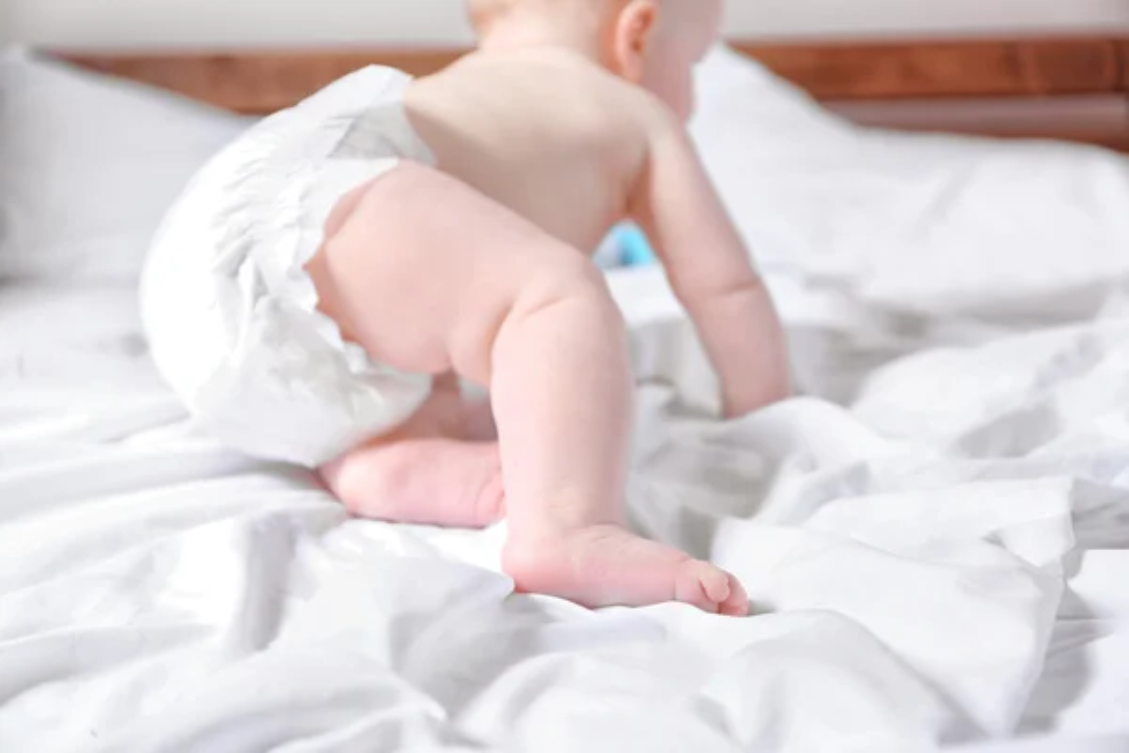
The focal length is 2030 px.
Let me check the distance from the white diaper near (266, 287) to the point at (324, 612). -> 24.1 centimeters
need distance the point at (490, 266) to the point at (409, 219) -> 5.2 centimeters
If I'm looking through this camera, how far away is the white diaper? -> 104.4 centimeters
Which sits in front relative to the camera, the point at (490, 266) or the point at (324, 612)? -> the point at (324, 612)
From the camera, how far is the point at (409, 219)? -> 104.1 centimeters
